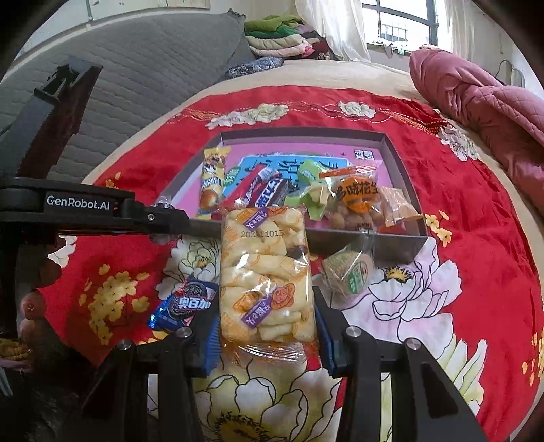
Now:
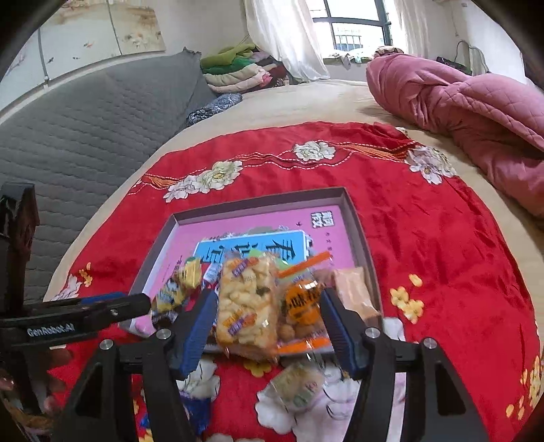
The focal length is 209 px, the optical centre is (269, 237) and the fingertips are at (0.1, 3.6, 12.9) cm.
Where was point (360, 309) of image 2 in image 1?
[404, 210]
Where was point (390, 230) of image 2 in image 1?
[422, 173]
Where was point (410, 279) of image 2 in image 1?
[439, 212]
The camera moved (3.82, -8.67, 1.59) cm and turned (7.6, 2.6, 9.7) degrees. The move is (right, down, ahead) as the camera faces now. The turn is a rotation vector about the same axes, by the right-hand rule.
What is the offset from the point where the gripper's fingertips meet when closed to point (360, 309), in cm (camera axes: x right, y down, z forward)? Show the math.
Same point in image 1: (404, 210)
Lens distortion: too large to triangulate
Depth: about 16.1 cm
Right of the camera: about 7.9 cm
Down from the camera: about 6.2 cm
Offset = (right, down, depth) - fingertips = (7.9, 6.2, 16.1) - (0.1, 3.6, 12.9) = (7.8, 2.6, 3.2) cm
Would the fingertips close on that exact spot? no
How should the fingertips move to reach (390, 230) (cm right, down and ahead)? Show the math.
Same point in image 1: (422, 173)
Lens distortion: too large to triangulate
Depth: about 24.1 cm
Right of the camera: about 15.7 cm
Down from the camera: about -1.0 cm
Offset = (right, down, depth) - fingertips = (15.7, -1.0, 24.1) - (0.1, 3.6, 12.9) = (15.6, -4.6, 11.2) cm
Would the fingertips close on that exact spot? no
